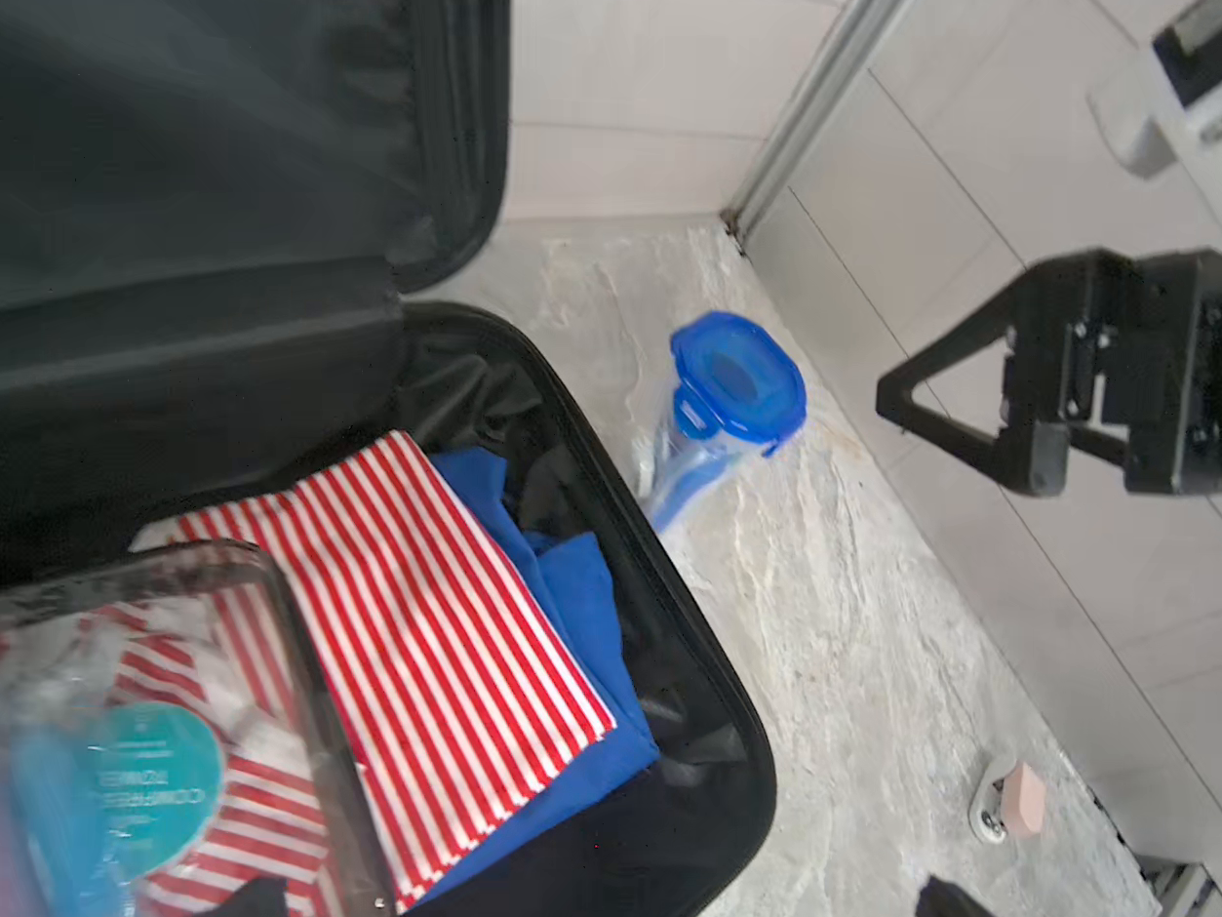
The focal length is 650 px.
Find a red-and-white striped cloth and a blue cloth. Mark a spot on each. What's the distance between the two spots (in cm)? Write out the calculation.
Red-and-white striped cloth: at (474, 709), depth ≈ 31.5 cm
Blue cloth: at (566, 572), depth ≈ 34.9 cm
Offset across the image ≈ 7.2 cm
Depth offset = 34.9 - 31.5 = 3.4 cm
Straight-line distance = √(offset across the image² + depth offset²) = √(7.2² + 3.4²) = 8.0 cm
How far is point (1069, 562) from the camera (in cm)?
60.2
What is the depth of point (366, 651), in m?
0.324
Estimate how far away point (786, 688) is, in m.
0.474
